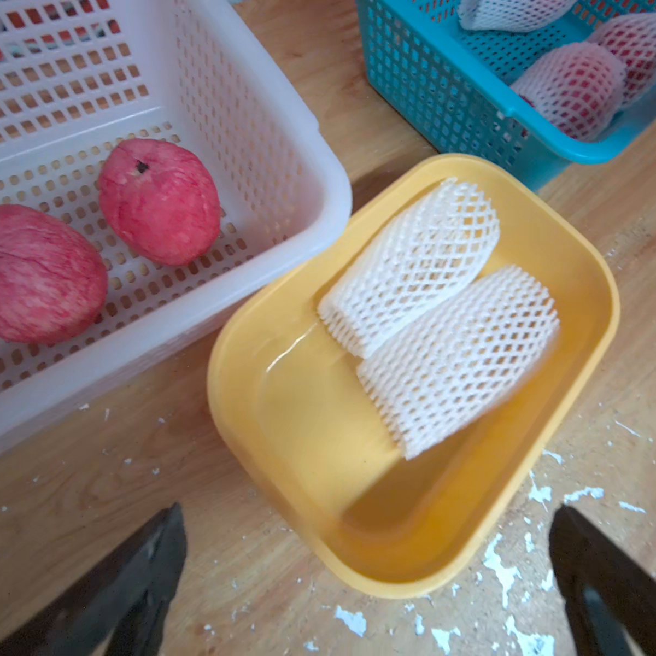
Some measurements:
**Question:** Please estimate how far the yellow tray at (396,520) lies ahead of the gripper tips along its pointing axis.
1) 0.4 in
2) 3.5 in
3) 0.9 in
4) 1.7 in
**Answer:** 2

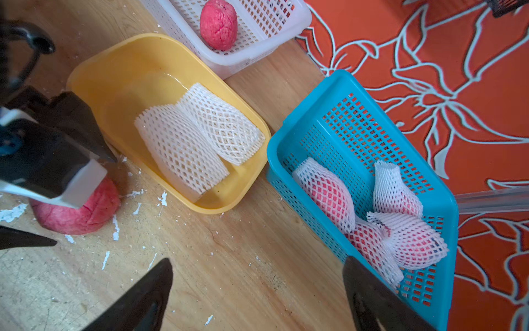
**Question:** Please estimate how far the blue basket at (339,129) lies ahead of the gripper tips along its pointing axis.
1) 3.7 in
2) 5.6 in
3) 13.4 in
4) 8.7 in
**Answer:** 3

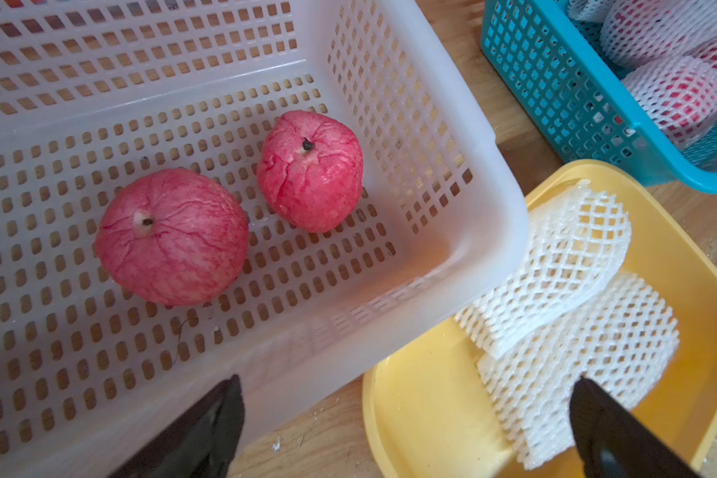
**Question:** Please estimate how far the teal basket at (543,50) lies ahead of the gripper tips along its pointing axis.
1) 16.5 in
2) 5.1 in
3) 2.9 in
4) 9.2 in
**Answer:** 4

